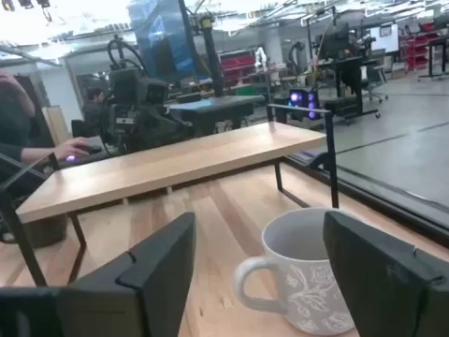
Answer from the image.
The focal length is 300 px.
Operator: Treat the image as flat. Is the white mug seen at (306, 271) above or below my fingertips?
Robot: In the image, the white mug seen at (306, 271) is below the fingertips.
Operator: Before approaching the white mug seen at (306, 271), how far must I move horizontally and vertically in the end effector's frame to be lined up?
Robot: Move the gripper 53 millimeters right and 112 millimeters down.
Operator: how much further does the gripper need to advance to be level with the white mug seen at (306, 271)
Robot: Close to 111 millimeters.
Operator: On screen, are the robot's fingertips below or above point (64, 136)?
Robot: The robot's fingertips appear below point (64, 136) in the image.
